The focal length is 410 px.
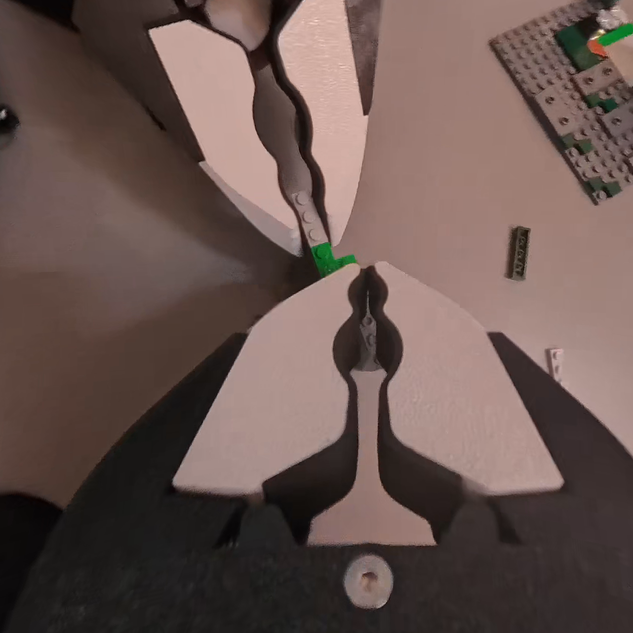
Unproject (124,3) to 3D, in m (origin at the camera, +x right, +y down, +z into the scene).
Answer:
(-0.055, -0.094, 0.125)

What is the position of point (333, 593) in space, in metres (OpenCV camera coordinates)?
(0.003, 0.032, 0.051)

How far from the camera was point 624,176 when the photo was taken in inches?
9.02

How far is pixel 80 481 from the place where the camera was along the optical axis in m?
0.222

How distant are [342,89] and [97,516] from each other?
14.4 cm

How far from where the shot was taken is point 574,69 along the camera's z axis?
23.6cm

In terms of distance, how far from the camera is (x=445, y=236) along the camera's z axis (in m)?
0.232

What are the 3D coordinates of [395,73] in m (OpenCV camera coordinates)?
(0.053, -0.155, 0.244)

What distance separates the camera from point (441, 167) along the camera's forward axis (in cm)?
23.7

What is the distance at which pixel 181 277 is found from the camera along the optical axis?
233mm

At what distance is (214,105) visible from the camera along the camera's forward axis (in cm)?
14.1

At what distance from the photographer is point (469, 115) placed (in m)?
0.240

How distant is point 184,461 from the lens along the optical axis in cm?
7.2

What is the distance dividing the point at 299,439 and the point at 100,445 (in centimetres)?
18.6
